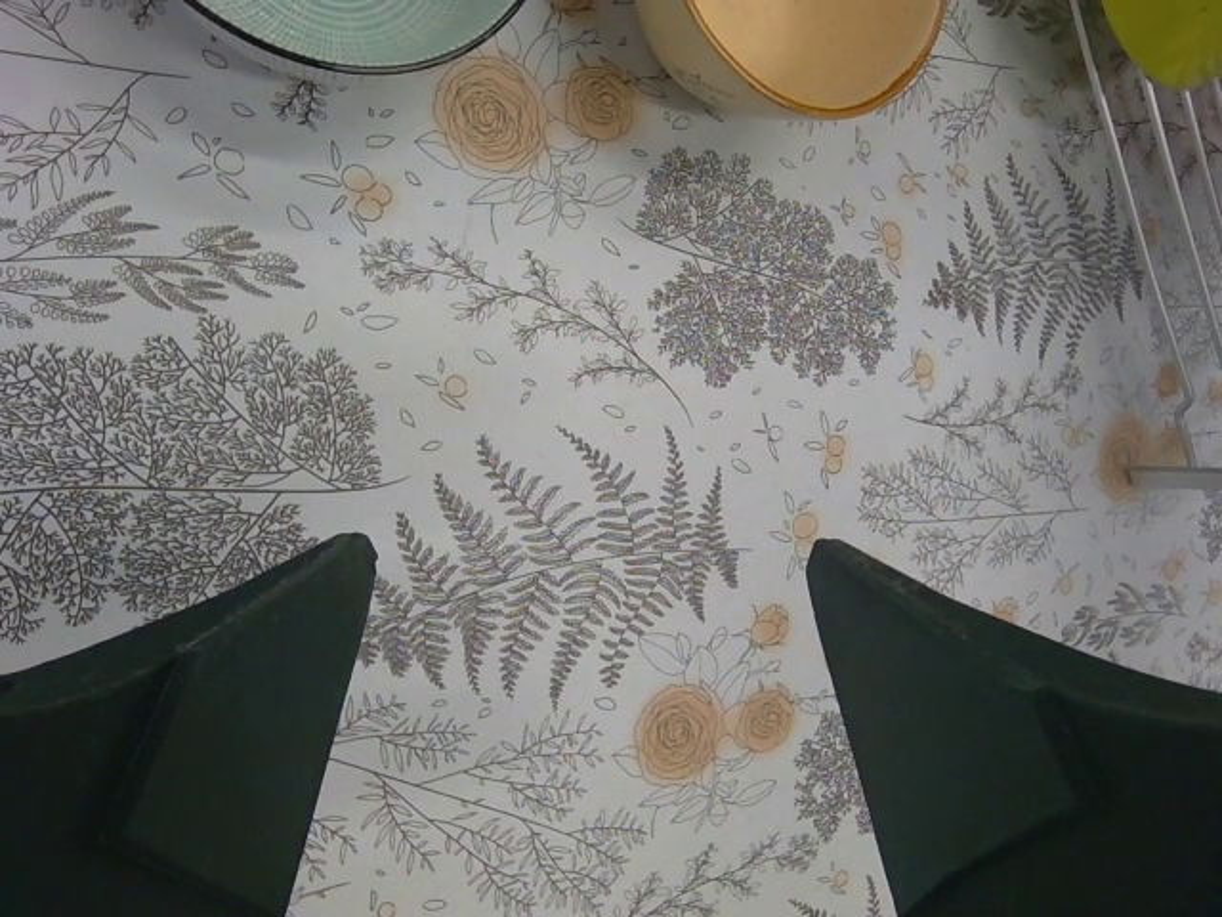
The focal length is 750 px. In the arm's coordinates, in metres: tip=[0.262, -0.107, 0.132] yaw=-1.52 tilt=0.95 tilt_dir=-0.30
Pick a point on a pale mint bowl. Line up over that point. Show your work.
Pale mint bowl: pixel (312, 39)
Going straight down, the gripper lands at: (448, 516)
Offset right in the image ≈ -0.045 m
Offset up in the image ≈ 0.138 m
Image right, in the arm's axes = (cos(yaw), sin(yaw)) = (cos(-1.52), sin(-1.52)) = (0.051, -0.999)
Image up, in the arm's axes = (-sin(yaw), cos(yaw)) = (0.999, 0.051)
Move = offset right × image right + offset up × image up = -0.045 × (0.051, -0.999) + 0.138 × (0.999, 0.051) = (0.136, 0.052) m
Target = tip + move = (0.262, -0.107) + (0.136, 0.052) = (0.398, -0.055) m
Length of the move = √(0.136² + 0.052²) = 0.146 m
Lined up already (within 0.02 m)? 0.146 ≥ 0.02, so no
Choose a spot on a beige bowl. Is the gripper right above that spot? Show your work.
Beige bowl: pixel (816, 58)
Going straight down, the gripper lands at: (448, 516)
Offset right in the image ≈ 0.126 m
Offset up in the image ≈ 0.165 m
Image right, in the arm's axes = (cos(yaw), sin(yaw)) = (cos(-1.52), sin(-1.52)) = (0.051, -0.999)
Image up, in the arm's axes = (-sin(yaw), cos(yaw)) = (0.999, 0.051)
Move = offset right × image right + offset up × image up = 0.126 × (0.051, -0.999) + 0.165 × (0.999, 0.051) = (0.171, -0.117) m
Target = tip + move = (0.262, -0.107) + (0.171, -0.117) = (0.433, -0.224) m
Length of the move = √(0.171² + (-0.117)²) = 0.207 m
Lined up (within 0.02 m)? 0.207 ≥ 0.02, so no
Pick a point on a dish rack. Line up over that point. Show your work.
Dish rack: pixel (1194, 476)
Going straight down, the gripper lands at: (448, 516)
Offset right in the image ≈ 0.372 m
Offset up in the image ≈ 0.010 m
Image right, in the arm's axes = (cos(yaw), sin(yaw)) = (cos(-1.52), sin(-1.52)) = (0.051, -0.999)
Image up, in the arm's axes = (-sin(yaw), cos(yaw)) = (0.999, 0.051)
Move = offset right × image right + offset up × image up = 0.372 × (0.051, -0.999) + 0.010 × (0.999, 0.051) = (0.029, -0.371) m
Target = tip + move = (0.262, -0.107) + (0.029, -0.371) = (0.291, -0.478) m
Length of the move = √(0.029² + (-0.371)²) = 0.372 m
Lined up already (within 0.02 m)? 0.372 ≥ 0.02, so no
